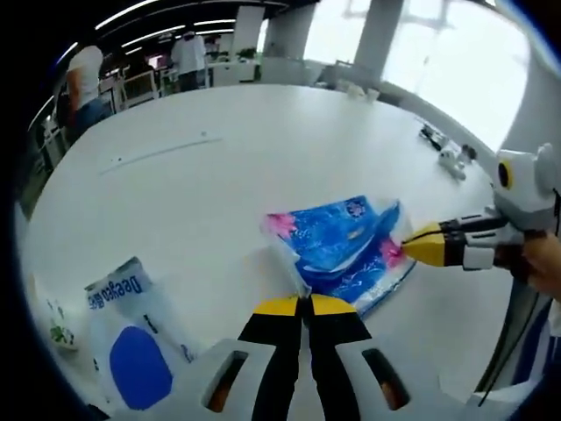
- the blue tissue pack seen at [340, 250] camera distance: 14.3 cm
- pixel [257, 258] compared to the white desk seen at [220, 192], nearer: pixel [257, 258]
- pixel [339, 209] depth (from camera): 17.4 cm
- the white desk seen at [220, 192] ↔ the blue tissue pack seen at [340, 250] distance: 16.3 cm
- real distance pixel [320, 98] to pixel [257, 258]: 71.4 cm
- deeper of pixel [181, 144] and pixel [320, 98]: pixel [320, 98]
